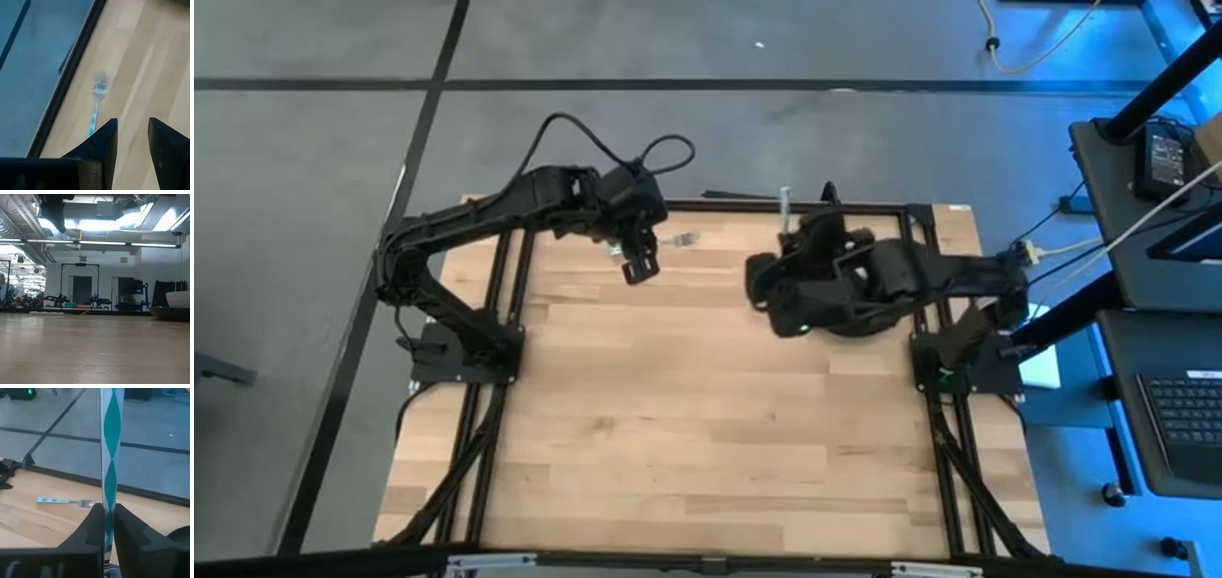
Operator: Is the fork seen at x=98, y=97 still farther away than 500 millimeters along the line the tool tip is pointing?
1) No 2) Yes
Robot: 1
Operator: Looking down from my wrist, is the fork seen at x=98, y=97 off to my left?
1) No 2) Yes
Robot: 2
